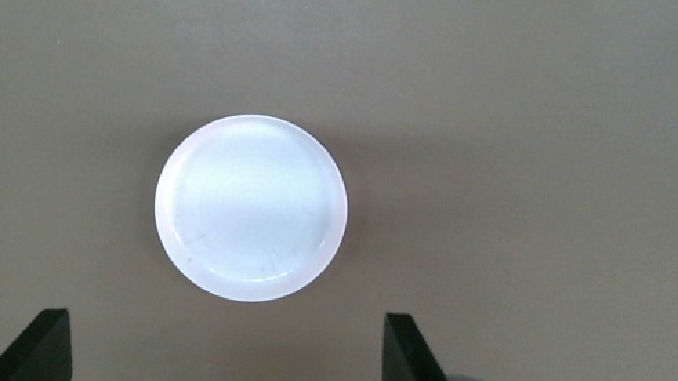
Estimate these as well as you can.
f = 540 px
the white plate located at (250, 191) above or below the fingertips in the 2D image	above
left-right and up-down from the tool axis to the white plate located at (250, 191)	0.1 in to the left; 1.6 in down
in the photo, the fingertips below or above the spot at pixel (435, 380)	above
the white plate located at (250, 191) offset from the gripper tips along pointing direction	14.3 in
